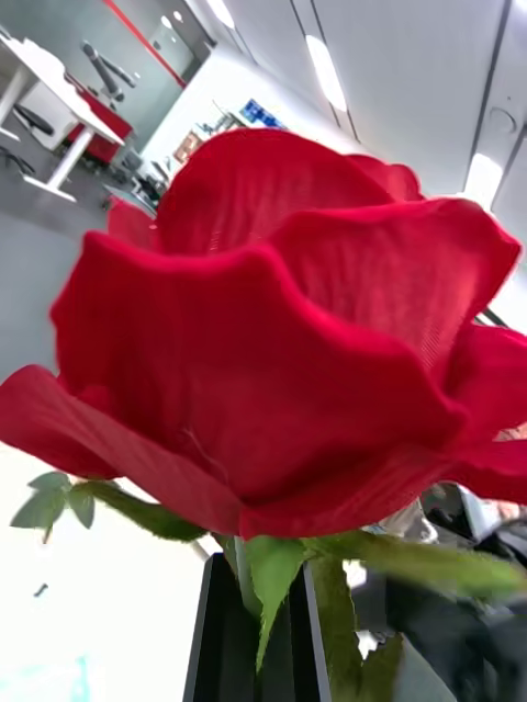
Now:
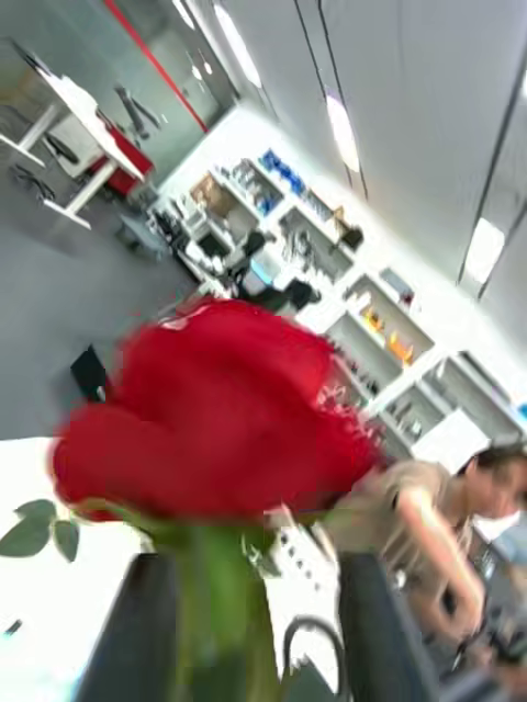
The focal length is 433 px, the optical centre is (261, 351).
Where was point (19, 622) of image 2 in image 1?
[45, 585]
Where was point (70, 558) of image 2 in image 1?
[87, 525]
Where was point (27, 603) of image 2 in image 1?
[50, 570]
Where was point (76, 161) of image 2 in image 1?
[51, 132]
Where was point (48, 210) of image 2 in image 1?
[29, 186]
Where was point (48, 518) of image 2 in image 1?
[61, 488]
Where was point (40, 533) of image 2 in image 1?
[55, 504]
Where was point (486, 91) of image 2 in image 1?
[476, 7]
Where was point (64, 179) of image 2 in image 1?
[41, 152]
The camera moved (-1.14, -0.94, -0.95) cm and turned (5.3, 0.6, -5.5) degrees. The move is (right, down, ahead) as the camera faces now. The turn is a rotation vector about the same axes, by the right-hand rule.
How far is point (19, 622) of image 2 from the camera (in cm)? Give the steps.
Same point in image 1: (45, 585)
Lens distortion: small
With the camera's turn undone = (45, 585) rotated by (-5.3, -0.6, 5.5) degrees = (2, 617)
Shift in x = 2 - 19 = -17 px
Pixels from centre = 2 - 261 = -259 px
Depth = (focal length * move right - pixels from centre * move ahead) / shift = (433 * (-1.14) - (-259) * (-0.95)) / (-17) = (-493.62 - 246.05) / (-17) = -739.67 / (-17) = 43.5 cm
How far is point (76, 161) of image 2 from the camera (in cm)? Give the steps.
Same point in image 1: (51, 132)
Lens distortion: small
With the camera's turn undone = (51, 132) rotated by (-5.3, -0.6, 5.5) degrees = (74, 161)
Shift in x = 74 - 76 = -2 px, too small to triangulate
Estimated depth: about 470.0 cm
